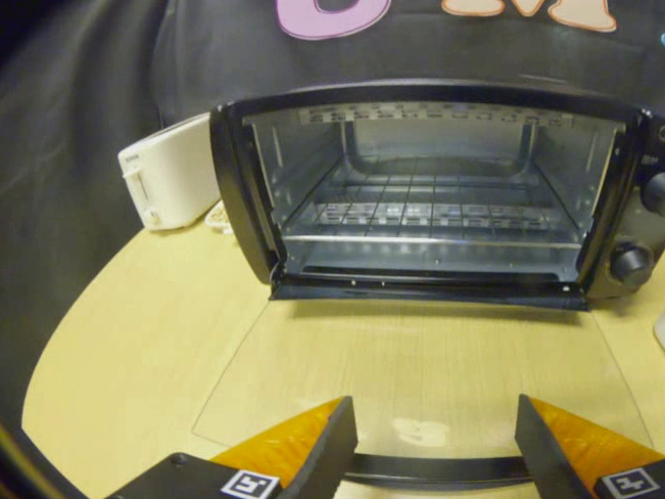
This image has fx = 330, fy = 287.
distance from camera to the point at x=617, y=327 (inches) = 8
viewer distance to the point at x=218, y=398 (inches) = 9
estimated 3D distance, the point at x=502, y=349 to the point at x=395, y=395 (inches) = 3
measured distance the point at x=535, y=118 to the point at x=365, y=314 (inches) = 8
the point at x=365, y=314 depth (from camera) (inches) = 11
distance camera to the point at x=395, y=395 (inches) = 8
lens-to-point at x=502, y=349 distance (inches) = 8
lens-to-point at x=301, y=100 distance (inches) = 7
